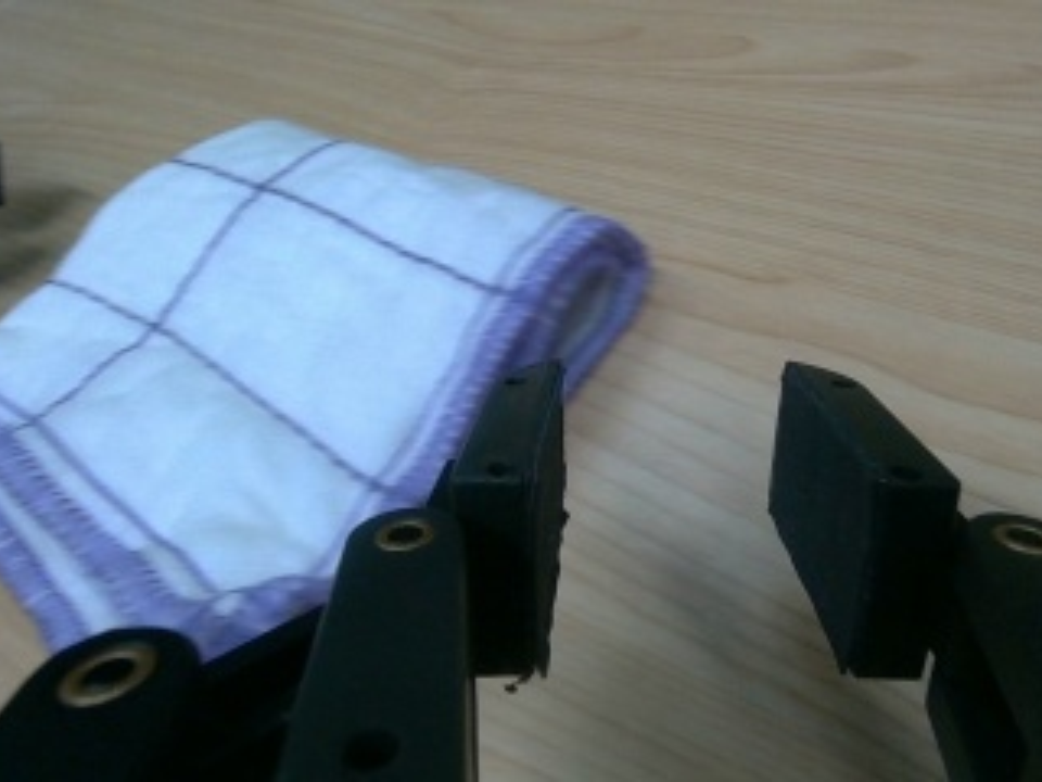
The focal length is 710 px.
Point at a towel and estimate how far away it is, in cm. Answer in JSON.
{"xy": [216, 399], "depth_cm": 14.9}
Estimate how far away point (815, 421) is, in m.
0.09
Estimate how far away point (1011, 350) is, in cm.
14.2
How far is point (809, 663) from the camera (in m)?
0.12
